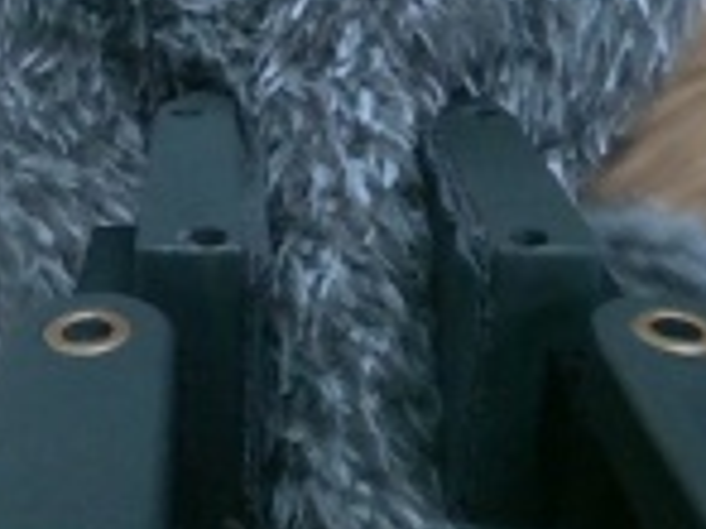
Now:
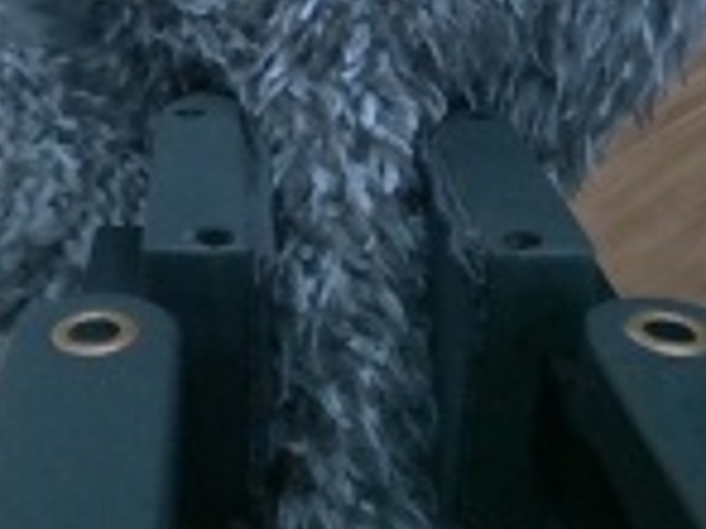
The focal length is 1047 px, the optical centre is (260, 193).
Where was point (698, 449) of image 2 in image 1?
on the gripper
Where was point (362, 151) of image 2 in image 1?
moved
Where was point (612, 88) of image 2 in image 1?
moved
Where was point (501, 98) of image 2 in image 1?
moved
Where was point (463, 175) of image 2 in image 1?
on the gripper
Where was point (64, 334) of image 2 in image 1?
on the gripper
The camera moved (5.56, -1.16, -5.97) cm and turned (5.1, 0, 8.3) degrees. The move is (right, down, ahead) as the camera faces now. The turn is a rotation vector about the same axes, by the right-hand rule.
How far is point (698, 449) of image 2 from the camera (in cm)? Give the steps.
In image 1: it moves with the camera, so can't triangulate
Depth ≈ 6.3 cm
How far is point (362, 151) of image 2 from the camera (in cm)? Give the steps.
In image 1: it moved, so can't triangulate
Depth ≈ 9.8 cm
